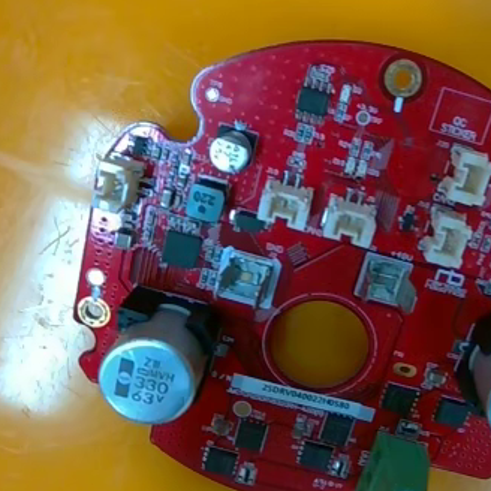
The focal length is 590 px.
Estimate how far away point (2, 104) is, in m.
0.11
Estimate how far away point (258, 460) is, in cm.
11.7
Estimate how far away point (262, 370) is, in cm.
11.2
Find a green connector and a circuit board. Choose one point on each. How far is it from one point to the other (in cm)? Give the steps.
Green connector: at (394, 484), depth ≈ 10.3 cm
Circuit board: at (416, 201), depth ≈ 10.1 cm
Difference in the image plane ≈ 5.0 cm
Depth difference = 10.3 - 10.1 = 0.2 cm
Straight-line distance = sqrt(difference in the image plane^2 + depth difference^2) = sqrt(5.0^2 + 0.2^2) = 5.0 cm
